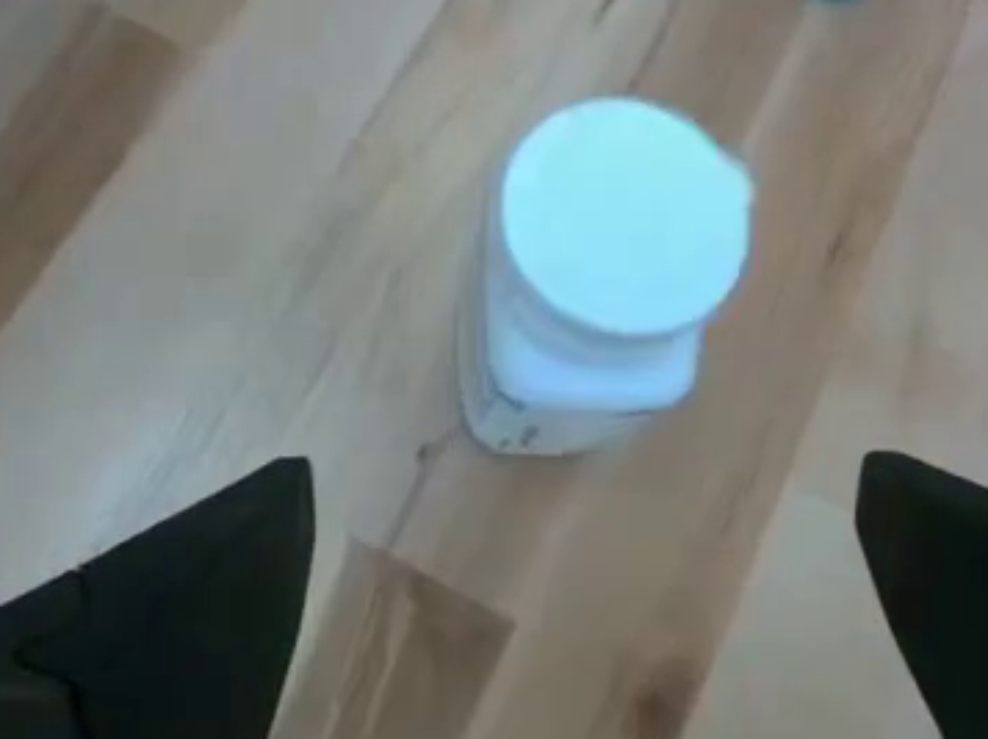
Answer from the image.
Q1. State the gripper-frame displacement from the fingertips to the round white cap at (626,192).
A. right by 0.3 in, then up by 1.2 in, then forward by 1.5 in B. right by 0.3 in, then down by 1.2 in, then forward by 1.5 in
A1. A

